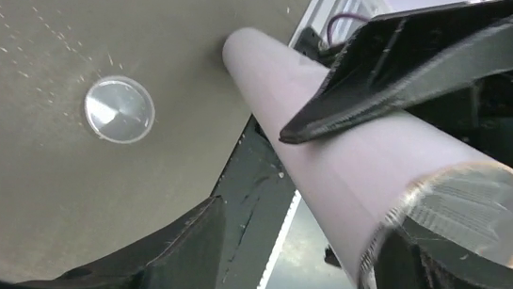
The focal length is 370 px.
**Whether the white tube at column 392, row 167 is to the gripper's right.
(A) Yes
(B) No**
A

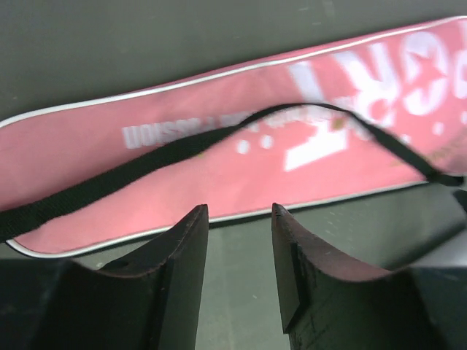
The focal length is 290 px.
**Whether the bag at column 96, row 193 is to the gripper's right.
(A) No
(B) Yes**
A

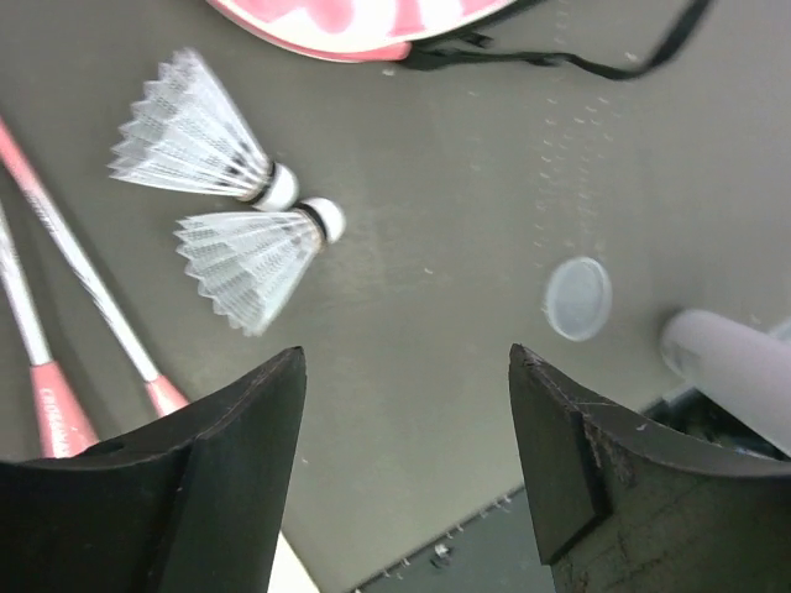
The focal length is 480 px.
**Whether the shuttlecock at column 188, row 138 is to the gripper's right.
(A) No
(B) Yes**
A

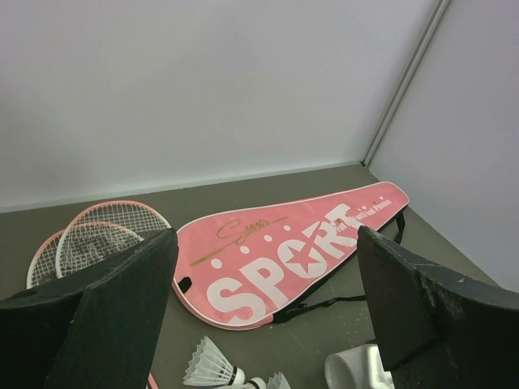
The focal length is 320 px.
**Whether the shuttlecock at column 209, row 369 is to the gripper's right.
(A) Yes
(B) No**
B

